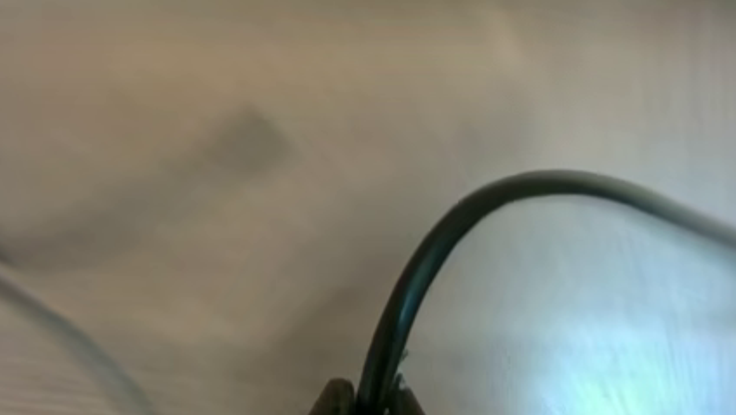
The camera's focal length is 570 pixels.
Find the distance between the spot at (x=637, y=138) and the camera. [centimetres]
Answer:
25.2 cm
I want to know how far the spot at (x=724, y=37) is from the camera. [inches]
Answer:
10.1 in
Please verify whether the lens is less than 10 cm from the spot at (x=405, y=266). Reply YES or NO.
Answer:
NO
